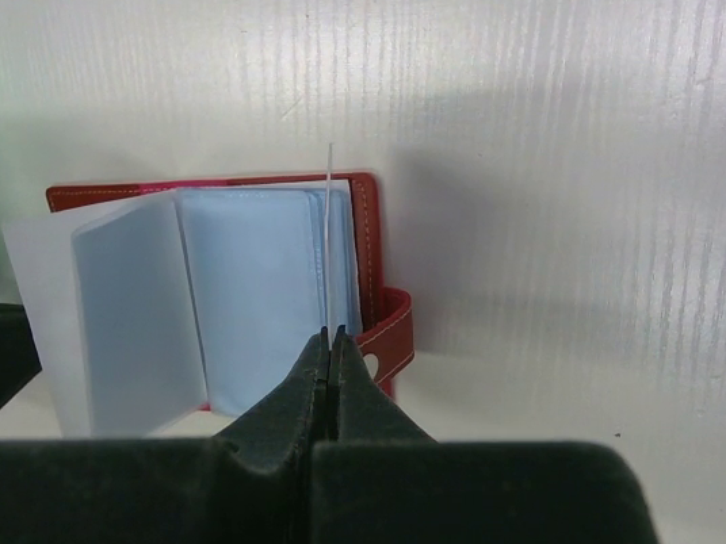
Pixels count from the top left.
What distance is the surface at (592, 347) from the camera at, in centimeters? I'd estimate 17.4cm.
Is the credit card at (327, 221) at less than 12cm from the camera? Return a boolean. false
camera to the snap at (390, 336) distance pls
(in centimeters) Depth: 17.5cm.
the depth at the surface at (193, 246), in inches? It's about 8.0in away.
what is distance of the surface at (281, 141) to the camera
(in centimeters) Roughly 19.3cm.
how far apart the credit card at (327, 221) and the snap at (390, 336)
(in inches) Roughly 1.8in in a straight line.
